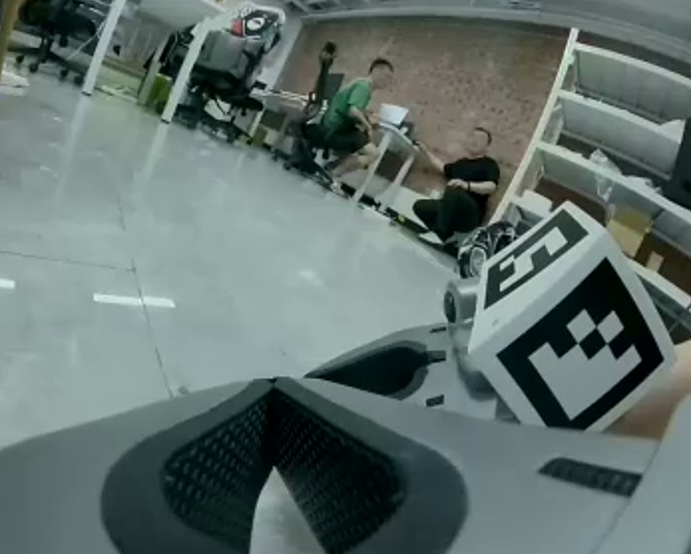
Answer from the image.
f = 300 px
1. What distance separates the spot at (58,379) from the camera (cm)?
11.2cm
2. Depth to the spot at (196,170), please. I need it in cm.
69.4cm
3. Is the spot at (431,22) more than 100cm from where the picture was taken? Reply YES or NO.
YES
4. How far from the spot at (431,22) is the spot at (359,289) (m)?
4.108m
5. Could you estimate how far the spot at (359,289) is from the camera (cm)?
53.0cm
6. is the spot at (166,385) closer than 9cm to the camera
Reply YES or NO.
NO
